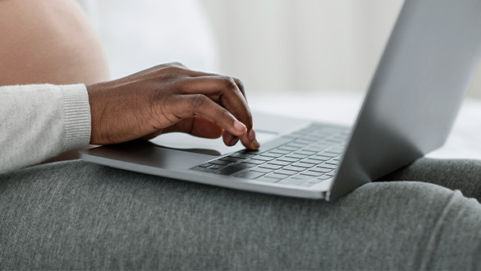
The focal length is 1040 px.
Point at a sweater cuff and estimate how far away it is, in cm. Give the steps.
Position in the image: (75, 116)
Edge pixels: (75, 84), (77, 147)
Apparent span = sqrt((77 - 75)^2 + (147 - 84)^2) = 63 px
True span: about 5.9 cm
Distance = focal length * true span / apparent span = 1040 * 5.9 / 63 = 97.4 cm
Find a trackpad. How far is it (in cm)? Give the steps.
Position in the image: (205, 144)
Edge pixels: (153, 142), (277, 134)
Apparent span = sqrt((277 - 153)^2 + (142 - 134)^2) = 124 px
True span: about 12.5 cm
Distance = focal length * true span / apparent span = 1040 * 12.5 / 124 = 104.8 cm
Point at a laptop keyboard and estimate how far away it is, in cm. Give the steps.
Position in the image: (287, 158)
Edge pixels: (190, 169), (345, 146)
Apparent span = sqrt((345 - 190)^2 + (169 - 146)^2) = 157 px
True span: about 14.7 cm
Distance = focal length * true span / apparent span = 1040 * 14.7 / 157 = 97.4 cm
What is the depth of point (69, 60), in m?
1.14
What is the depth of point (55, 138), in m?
0.97
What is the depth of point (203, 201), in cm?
89.8
